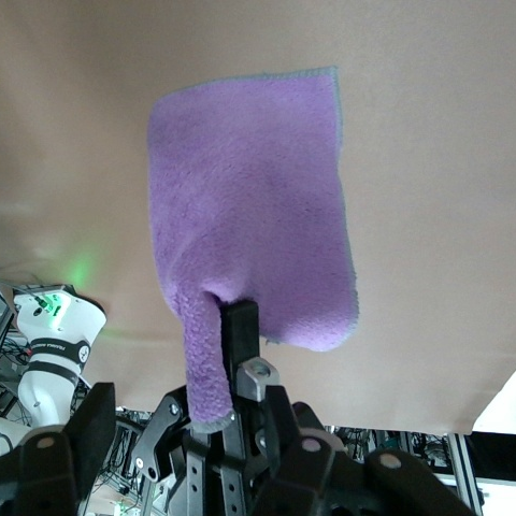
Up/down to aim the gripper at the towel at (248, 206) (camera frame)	up
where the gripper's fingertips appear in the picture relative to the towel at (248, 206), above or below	below
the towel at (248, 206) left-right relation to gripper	right
